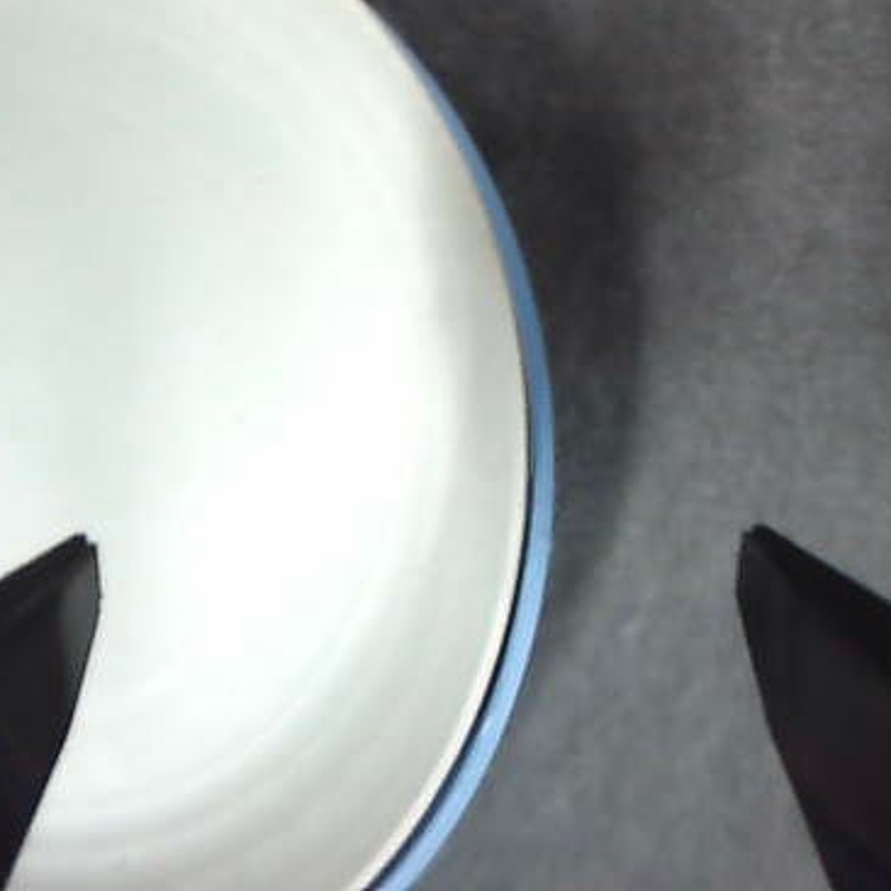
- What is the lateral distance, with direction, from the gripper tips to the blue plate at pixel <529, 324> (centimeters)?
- 1.6 cm right
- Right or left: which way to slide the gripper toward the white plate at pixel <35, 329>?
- left
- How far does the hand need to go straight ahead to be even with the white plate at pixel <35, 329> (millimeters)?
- 97 mm
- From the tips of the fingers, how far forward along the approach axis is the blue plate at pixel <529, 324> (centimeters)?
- 5.0 cm
